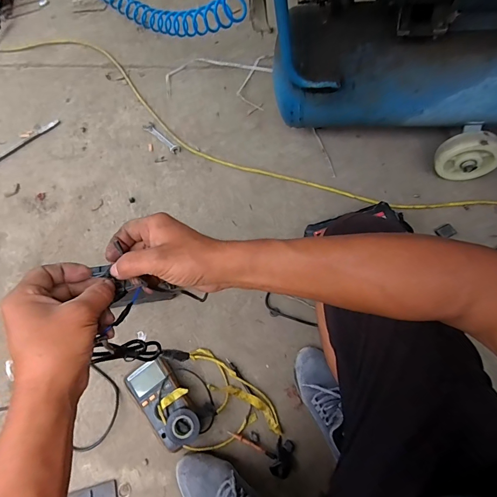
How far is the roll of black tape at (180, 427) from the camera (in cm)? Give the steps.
Opposite edges: (182, 408), (182, 445)
True span across the view ≈ 7.1 cm
Span in the image = 445 - 408 = 37 px
Focal length ≈ 340 px
Depth = focal length × true span / span in the image = 340 × 7.1 / 37 = 65.2 cm
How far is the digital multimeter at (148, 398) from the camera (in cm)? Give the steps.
Opposite edges: (141, 365), (190, 444)
True span across the view ≈ 18.6 cm
Span in the image = √((190 - 141)² + (444 - 365)²) = 93 px
Depth = focal length × true span / span in the image = 340 × 18.6 / 93 = 68.0 cm
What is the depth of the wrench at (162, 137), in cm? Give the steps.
Opposite edges: (145, 125), (178, 151)
True span across the view ≈ 12.2 cm
Span in the image = √((178 - 145)² + (151 - 125)²) = 42 px
Depth = focal length × true span / span in the image = 340 × 12.2 / 42 = 98.8 cm
